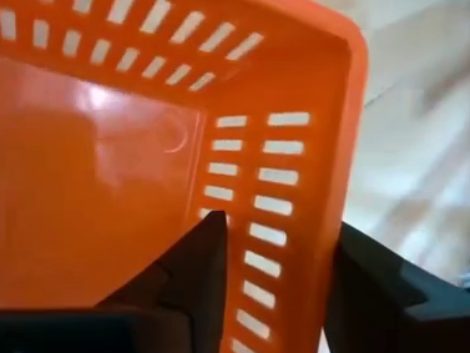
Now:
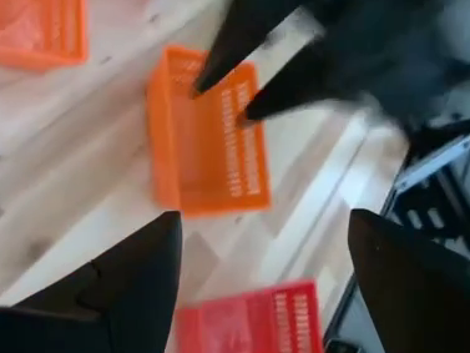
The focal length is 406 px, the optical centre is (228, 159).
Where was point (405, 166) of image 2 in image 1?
out of view
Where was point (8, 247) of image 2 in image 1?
out of view
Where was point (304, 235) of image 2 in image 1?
hidden
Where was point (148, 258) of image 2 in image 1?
on the gripper
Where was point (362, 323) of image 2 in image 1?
out of view
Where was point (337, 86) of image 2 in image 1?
out of view
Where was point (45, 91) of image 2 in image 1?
out of view
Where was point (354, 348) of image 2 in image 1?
out of view
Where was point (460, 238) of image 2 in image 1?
out of view
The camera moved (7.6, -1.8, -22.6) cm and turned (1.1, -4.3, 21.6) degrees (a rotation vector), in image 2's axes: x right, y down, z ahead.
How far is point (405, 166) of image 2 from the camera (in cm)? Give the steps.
Same point in image 1: out of view, so can't triangulate
Depth ~ 73.2 cm
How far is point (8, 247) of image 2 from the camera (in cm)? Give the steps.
Same point in image 1: out of view, so can't triangulate
Depth ~ 30.5 cm
